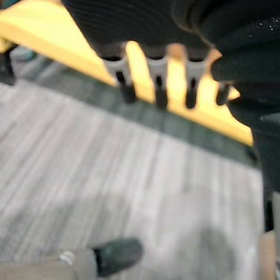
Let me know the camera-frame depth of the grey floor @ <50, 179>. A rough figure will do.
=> 482 millimetres
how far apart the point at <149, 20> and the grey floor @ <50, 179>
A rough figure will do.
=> 480 millimetres
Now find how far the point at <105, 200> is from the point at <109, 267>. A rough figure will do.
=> 140 millimetres
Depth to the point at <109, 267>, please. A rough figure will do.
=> 404 millimetres
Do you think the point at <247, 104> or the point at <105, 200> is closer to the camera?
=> the point at <247, 104>
